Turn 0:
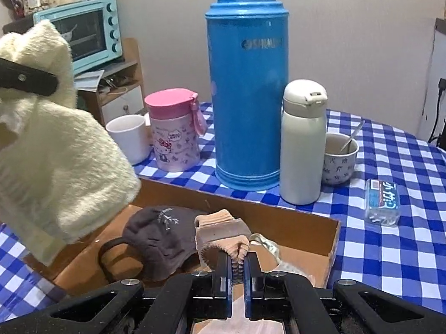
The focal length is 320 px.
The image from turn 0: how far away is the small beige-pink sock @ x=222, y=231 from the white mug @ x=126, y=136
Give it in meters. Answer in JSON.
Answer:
{"estimate_m": 0.480}
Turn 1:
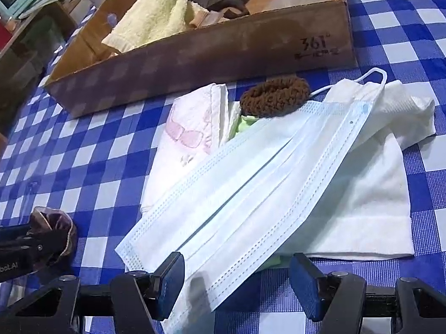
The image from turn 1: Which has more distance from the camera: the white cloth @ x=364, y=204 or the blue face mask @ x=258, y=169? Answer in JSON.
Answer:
{"estimate": "blue face mask"}
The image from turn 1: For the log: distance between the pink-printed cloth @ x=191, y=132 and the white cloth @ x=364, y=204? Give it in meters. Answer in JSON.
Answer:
{"estimate_m": 0.137}
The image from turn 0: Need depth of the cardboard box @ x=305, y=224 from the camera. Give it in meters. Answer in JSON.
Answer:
{"estimate_m": 0.382}
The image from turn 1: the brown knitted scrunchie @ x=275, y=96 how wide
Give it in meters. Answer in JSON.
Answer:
{"estimate_m": 0.056}
